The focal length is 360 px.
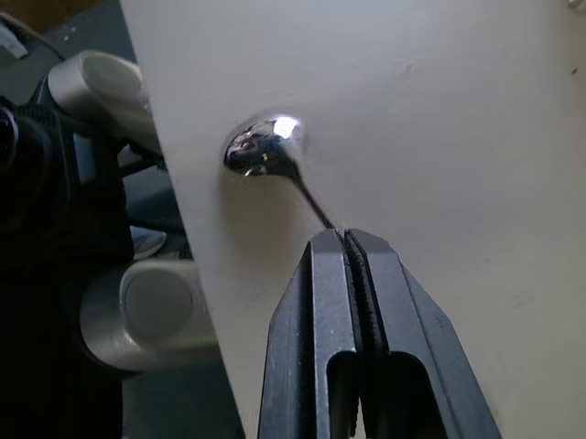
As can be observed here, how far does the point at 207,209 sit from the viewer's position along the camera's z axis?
17.5 centimetres

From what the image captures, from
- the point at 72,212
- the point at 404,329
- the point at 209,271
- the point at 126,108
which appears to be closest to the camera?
the point at 404,329

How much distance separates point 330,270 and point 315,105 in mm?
129

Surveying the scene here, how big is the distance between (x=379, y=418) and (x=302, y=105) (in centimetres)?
15.2

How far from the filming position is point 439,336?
64 mm

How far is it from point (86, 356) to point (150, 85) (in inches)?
8.80

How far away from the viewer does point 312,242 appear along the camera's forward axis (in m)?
0.084

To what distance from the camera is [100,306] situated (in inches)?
11.41

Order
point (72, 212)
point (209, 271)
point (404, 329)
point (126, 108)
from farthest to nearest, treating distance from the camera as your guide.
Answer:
point (126, 108), point (72, 212), point (209, 271), point (404, 329)

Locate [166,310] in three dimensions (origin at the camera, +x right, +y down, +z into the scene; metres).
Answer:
(-0.111, 0.082, 0.325)

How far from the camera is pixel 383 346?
6.2 cm

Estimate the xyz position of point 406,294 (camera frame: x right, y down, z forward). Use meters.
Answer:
(0.023, 0.014, 0.070)

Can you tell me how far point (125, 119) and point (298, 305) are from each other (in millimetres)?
398

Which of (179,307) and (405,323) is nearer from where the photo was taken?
(405,323)

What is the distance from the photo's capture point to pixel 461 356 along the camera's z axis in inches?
2.45

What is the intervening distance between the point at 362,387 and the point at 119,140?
1.370 feet

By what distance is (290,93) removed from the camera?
0.618 ft

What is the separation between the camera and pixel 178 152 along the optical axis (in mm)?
188

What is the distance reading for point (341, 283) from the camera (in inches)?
2.82

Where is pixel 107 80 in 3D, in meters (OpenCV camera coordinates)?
(-0.194, -0.150, 0.382)

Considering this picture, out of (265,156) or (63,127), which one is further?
(63,127)

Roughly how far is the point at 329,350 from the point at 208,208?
127 millimetres

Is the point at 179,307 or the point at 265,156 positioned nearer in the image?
the point at 265,156
